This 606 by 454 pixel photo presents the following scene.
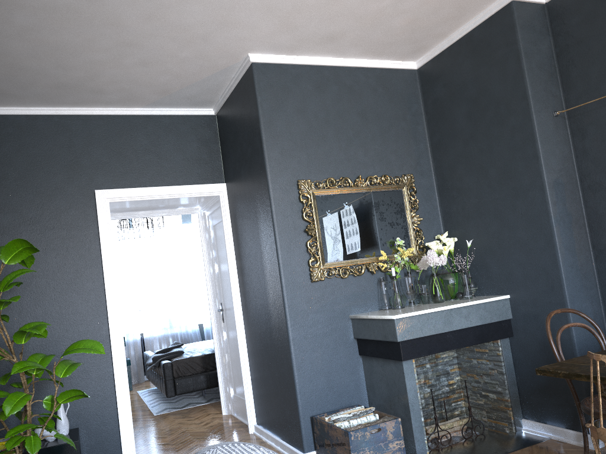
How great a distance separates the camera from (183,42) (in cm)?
359

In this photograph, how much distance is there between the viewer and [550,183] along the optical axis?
135 inches

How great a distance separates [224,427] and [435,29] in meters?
3.96

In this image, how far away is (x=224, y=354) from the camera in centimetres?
554

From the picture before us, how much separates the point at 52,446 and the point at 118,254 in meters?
5.41

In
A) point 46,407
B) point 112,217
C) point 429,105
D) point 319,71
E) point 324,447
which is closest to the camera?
point 46,407

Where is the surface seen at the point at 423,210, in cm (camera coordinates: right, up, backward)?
(100, 21, -436)

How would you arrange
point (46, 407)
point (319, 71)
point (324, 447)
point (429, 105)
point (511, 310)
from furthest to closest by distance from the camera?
point (429, 105) > point (319, 71) > point (511, 310) > point (324, 447) > point (46, 407)

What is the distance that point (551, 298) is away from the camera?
347cm

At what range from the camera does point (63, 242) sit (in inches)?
170

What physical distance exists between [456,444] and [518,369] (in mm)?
701

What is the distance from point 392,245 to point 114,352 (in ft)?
7.97

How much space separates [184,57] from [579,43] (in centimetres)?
270

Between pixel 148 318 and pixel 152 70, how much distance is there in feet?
18.7

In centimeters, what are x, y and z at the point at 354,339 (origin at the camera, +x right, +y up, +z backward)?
(39, -78, -395)

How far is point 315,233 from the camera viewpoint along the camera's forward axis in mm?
3903

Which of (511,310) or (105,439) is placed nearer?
(511,310)

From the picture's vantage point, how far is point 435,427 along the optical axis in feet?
12.0

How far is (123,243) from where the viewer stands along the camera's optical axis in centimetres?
880

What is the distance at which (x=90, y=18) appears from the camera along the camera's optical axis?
3.14 metres

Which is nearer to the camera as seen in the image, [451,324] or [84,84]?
[451,324]

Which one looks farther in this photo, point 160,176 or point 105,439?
point 160,176

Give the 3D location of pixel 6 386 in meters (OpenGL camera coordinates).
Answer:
(-2.26, -1.16, -4.01)
